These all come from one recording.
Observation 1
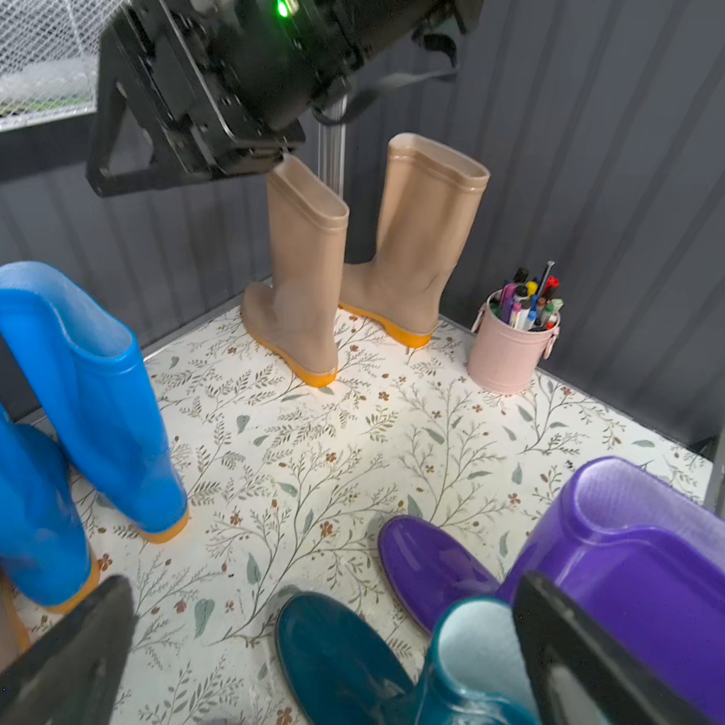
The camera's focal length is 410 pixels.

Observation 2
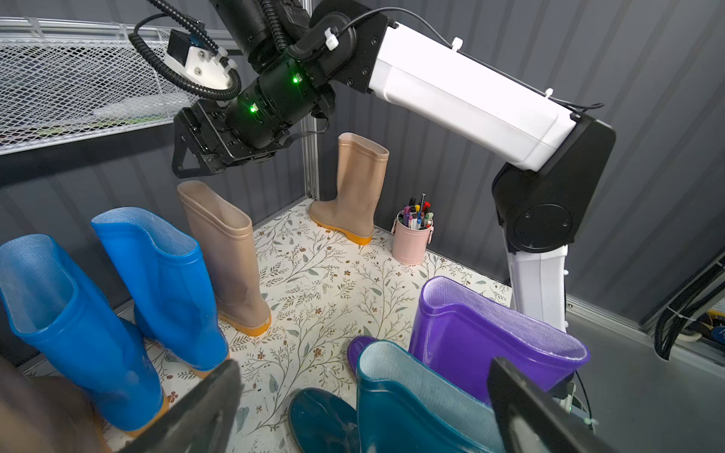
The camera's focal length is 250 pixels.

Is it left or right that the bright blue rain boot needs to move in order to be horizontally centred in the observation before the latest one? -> Right.
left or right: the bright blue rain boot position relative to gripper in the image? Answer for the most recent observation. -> Left.
